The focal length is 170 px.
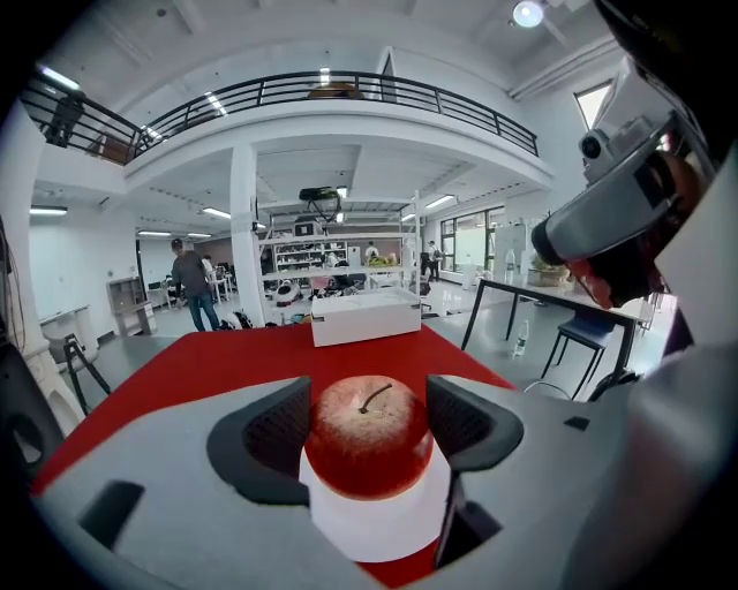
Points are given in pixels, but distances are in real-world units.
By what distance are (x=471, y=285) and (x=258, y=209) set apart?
5711mm

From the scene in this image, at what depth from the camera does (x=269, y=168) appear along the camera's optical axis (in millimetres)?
2538

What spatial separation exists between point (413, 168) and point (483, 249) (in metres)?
3.546

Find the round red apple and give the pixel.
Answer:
(373, 438)

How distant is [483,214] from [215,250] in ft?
30.974

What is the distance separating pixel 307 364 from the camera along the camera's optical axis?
0.982ft

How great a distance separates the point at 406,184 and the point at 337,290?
3413 millimetres

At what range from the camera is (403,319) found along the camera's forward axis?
0.388 meters

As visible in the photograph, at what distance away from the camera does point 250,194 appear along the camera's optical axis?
1656 mm

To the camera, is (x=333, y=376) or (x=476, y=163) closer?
(x=333, y=376)

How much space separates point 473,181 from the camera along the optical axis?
3403 millimetres

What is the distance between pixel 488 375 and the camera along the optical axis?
0.774 ft

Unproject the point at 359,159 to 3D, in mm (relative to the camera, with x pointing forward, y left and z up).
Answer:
(2348, 157, 2117)

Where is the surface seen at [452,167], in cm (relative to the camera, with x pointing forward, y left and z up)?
(284.8, -167.2, 252.9)

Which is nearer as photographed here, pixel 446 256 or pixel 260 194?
pixel 260 194

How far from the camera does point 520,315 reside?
223.8cm

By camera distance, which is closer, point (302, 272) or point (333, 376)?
point (333, 376)

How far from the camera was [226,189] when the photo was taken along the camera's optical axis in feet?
9.332
